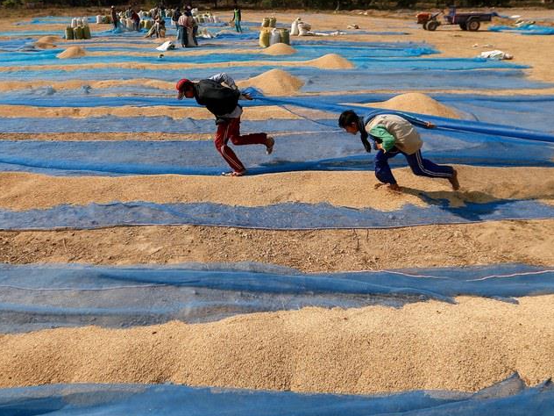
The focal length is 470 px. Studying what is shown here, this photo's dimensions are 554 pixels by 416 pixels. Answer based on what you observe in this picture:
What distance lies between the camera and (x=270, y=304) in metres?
3.01

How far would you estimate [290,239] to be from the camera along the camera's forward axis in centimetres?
388

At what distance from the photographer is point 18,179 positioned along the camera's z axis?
5.05 meters

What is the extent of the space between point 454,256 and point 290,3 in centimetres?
3452

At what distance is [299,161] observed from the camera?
17.6 feet

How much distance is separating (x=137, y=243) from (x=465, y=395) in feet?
8.77

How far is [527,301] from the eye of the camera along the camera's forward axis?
2861 millimetres

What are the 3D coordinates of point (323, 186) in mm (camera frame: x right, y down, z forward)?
(472, -214, 4694)

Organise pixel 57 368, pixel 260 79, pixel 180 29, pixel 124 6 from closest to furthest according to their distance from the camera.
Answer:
1. pixel 57 368
2. pixel 260 79
3. pixel 180 29
4. pixel 124 6

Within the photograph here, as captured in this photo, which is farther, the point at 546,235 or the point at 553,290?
the point at 546,235

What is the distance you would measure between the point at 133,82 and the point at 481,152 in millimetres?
6915

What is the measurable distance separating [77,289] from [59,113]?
5.10 m

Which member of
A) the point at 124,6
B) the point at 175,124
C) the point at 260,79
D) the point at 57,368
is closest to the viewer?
the point at 57,368

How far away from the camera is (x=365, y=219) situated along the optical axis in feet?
13.4

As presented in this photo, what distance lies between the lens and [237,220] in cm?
413

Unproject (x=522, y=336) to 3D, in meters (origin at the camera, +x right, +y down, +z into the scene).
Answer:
(1.33, 0.69, 2.48)

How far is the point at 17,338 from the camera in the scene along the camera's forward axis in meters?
2.79

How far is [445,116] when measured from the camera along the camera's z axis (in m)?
6.53

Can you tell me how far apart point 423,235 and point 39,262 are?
2990mm

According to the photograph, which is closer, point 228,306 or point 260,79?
point 228,306

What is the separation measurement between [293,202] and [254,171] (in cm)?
86

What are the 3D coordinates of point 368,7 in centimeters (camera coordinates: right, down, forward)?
(659, -1436, 3345)

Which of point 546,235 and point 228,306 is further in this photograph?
point 546,235
